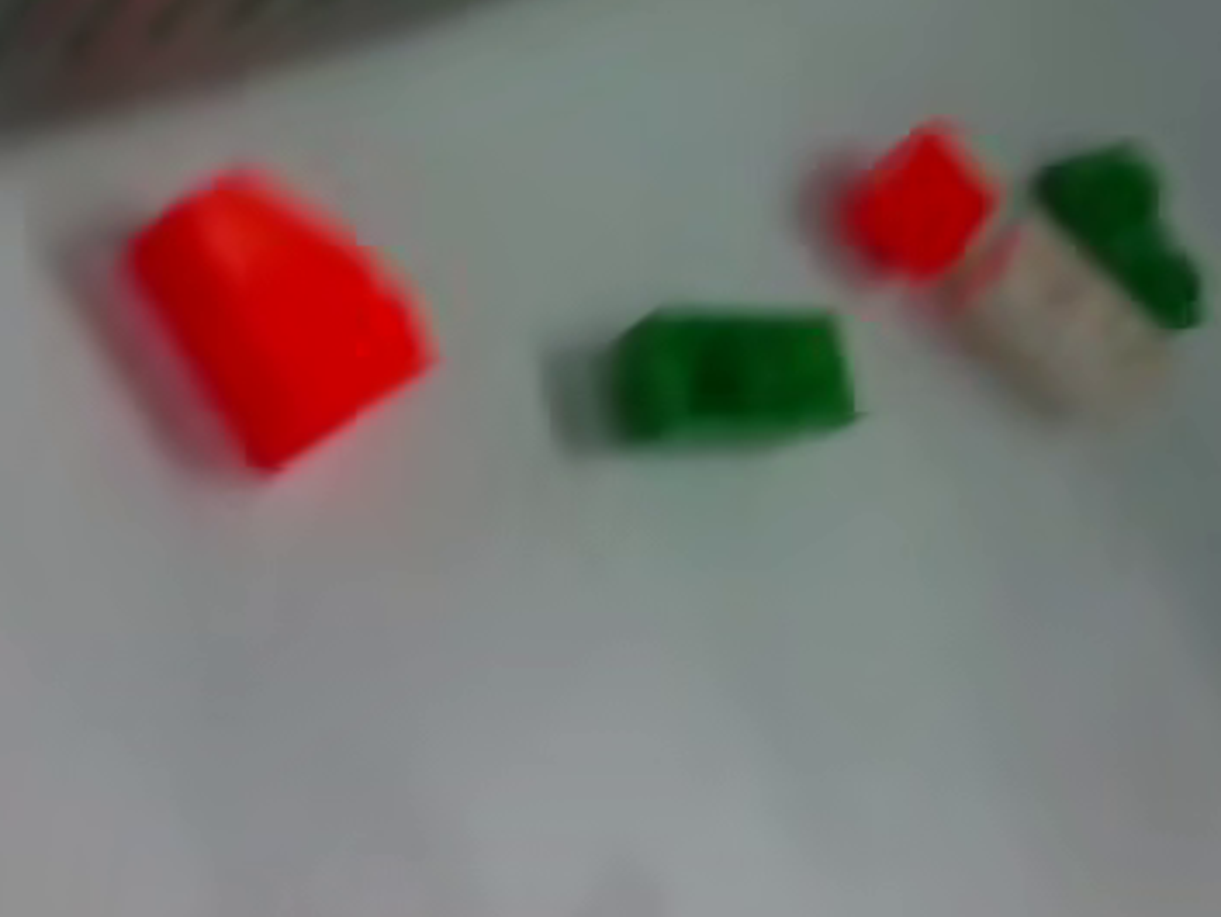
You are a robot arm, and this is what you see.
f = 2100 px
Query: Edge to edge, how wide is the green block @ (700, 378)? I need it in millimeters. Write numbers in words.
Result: eighteen millimetres
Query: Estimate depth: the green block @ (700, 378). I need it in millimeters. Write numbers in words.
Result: two hundred seventy-nine millimetres
